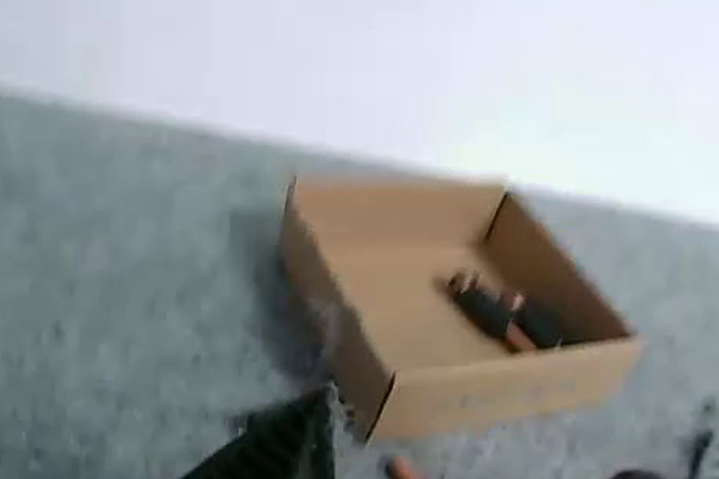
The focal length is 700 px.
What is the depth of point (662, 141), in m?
0.564
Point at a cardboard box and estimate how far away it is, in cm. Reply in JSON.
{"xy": [367, 244], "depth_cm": 45.1}
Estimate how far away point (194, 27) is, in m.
0.466
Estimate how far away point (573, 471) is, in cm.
35.4
